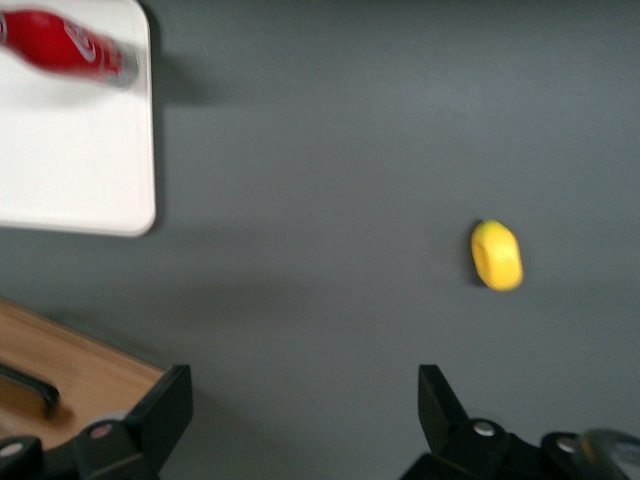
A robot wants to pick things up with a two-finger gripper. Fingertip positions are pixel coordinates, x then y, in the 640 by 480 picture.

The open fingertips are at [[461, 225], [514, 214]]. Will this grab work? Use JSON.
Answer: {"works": false, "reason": "slips"}

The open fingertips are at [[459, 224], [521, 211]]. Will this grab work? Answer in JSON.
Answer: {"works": false, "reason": "slips"}

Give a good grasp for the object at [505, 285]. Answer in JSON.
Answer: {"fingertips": [[460, 261], [525, 245]]}

